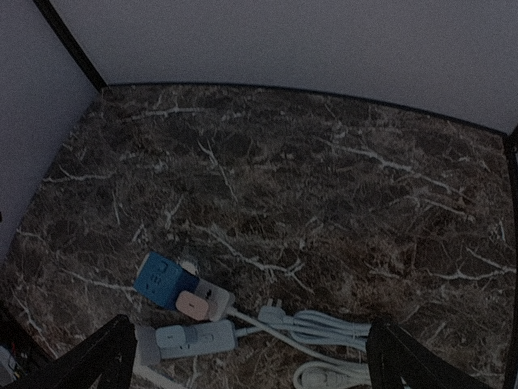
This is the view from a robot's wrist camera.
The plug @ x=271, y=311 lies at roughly 14 inches from the camera.
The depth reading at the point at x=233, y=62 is 23 inches.
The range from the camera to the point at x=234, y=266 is 17 inches.
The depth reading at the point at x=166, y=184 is 21 inches.
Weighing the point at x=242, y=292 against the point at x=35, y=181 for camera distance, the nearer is the point at x=242, y=292.
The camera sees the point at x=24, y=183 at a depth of 24 inches.
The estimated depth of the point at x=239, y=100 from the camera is 23 inches.
